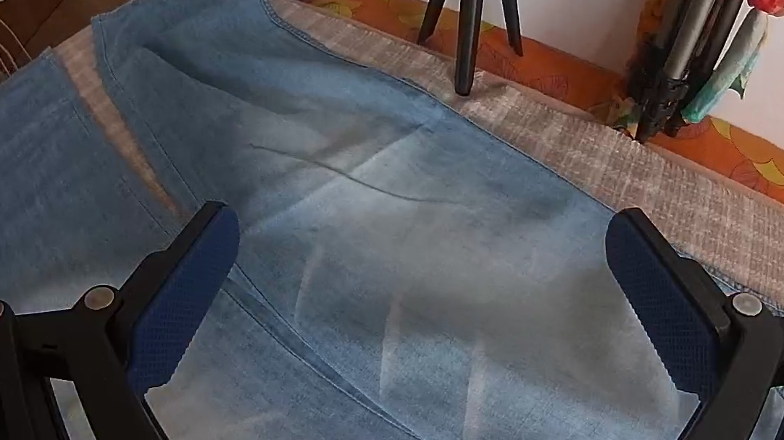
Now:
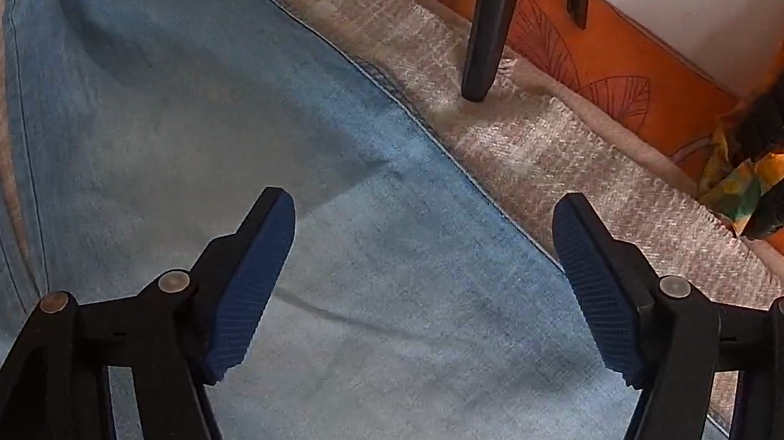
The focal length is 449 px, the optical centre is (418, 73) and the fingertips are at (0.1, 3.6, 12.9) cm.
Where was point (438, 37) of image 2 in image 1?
[437, 66]
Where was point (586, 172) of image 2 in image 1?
[534, 119]
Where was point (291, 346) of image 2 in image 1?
[389, 215]
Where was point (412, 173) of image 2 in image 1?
[437, 127]
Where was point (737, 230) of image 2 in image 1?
[632, 133]
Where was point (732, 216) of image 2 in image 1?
[626, 125]
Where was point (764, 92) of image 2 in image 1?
[633, 61]
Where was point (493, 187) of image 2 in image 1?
[484, 128]
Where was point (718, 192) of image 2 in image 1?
[615, 118]
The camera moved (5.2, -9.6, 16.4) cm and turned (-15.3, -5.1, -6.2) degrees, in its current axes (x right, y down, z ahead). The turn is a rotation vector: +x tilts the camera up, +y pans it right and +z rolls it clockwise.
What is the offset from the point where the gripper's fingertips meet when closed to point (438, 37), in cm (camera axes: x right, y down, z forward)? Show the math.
In image 1: (437, 66)
Lens distortion: small
Corrected for the turn = (437, 66) rotated by (15.3, 5.1, 6.2) degrees = (486, -53)
Parallax in y = -53 - 37 = -90 px
Pixels from centre = -53 - 73 = -126 px
Depth = (focal length * move down - pixels from centre * move ahead) / parallax = (449 * (-9.6) - (-126) * 16.4) / (-90) = (-4310.4 - (-2066.4)) / (-90) = -2244 / (-90) = 24.9 cm
Right of the camera = (x - centre x) * depth / focal length = (438 - 418) * 24.9 / 449 = 1.1 cm
Down from the camera = (y - centre y) * depth / focal length = (37 - 73) * 24.9 / 449 = -2.0 cm
Offset = (right, down, depth) - fingertips = (1.1, -2.0, 24.9) - (0.1, 3.6, 12.9) = (1.0, -5.6, 12.0) cm
Between the fingers? no
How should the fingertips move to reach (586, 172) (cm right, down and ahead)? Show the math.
In image 1: (534, 119)
Lens distortion: small
Corrected for the turn = (534, 119) rotated by (15.3, 5.1, 6.2) degrees = (579, 13)
Parallax in y = 13 - 172 = -159 px
Pixels from centre = 13 - 73 = -60 px
Depth = (focal length * move down - pixels from centre * move ahead) / parallax = (449 * (-9.6) - (-60) * 16.4) / (-159) = (-4310.4 - (-984)) / (-159) = -3326.4 / (-159) = 20.9 cm
Right of the camera ≈ 8.4 cm
Down from the camera ≈ 4.9 cm
Offset = (right, down, depth) - fingertips = (8.4, 4.9, 20.9) - (0.1, 3.6, 12.9) = (8.3, 1.3, 8.0) cm
Between the fingers? no
